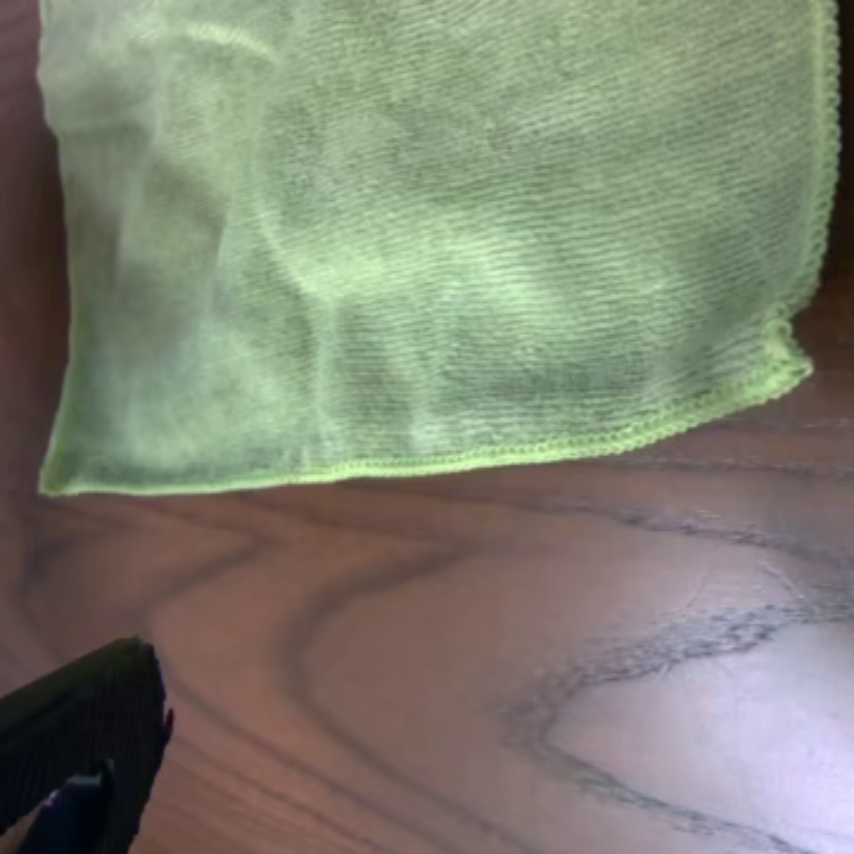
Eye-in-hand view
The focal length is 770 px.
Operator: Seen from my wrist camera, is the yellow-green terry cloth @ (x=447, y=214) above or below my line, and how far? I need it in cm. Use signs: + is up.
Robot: 4.0
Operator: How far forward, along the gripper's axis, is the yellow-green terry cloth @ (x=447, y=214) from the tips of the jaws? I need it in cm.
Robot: 11.7
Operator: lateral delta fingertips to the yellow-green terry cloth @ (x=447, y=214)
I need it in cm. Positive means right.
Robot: -2.0
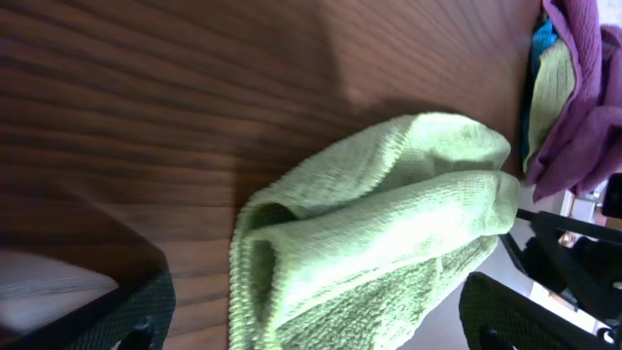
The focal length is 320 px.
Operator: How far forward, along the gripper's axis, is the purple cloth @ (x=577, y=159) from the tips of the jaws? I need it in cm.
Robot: 25.8
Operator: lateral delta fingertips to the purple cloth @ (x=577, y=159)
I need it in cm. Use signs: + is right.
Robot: 30.2
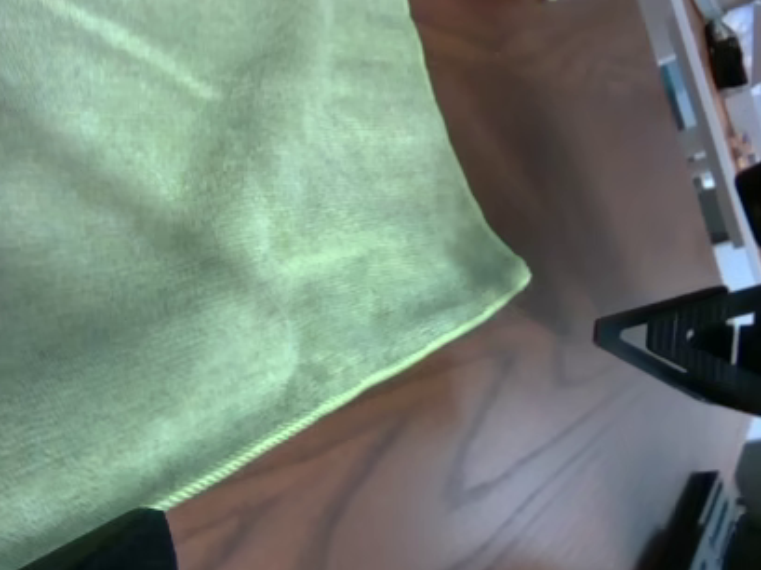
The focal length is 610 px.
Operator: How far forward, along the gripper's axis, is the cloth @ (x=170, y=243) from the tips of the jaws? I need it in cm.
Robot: 11.6
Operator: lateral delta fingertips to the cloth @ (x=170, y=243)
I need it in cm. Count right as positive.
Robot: -8.7
